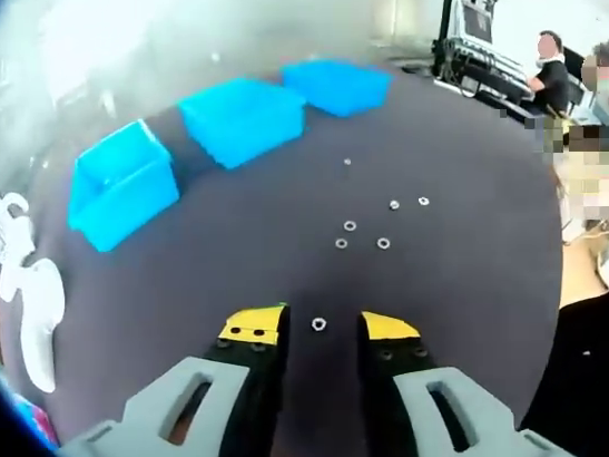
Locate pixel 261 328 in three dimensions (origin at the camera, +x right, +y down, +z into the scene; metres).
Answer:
(-0.018, 0.040, 0.087)

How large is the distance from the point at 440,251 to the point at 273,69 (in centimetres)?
60.9

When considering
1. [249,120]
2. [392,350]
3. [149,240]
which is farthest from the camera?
[249,120]

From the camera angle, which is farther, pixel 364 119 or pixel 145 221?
pixel 364 119

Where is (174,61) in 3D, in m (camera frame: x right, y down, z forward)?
(-0.292, -0.346, 0.357)

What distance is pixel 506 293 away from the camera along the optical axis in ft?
0.456

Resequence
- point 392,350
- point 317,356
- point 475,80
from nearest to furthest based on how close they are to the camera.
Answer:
point 392,350 < point 317,356 < point 475,80

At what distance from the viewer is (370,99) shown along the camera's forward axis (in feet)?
1.085

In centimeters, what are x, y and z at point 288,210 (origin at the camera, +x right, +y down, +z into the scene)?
(-1.4, -1.6, 20.8)

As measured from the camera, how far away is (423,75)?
1.729 ft

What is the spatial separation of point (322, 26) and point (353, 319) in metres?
0.750

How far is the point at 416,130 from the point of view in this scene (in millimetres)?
303

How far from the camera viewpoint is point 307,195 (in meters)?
0.219

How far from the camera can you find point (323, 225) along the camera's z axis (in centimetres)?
19.5

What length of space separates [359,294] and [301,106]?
216mm

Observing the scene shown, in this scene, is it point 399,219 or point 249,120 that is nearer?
point 399,219

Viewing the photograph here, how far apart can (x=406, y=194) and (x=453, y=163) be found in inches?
4.22

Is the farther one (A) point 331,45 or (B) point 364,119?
(A) point 331,45

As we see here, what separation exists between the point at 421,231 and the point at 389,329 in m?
0.125

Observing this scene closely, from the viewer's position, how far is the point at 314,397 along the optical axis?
113 millimetres

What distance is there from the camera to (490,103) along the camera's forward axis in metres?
0.424

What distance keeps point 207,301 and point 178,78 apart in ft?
1.620

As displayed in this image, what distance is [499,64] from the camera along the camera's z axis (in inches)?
14.87
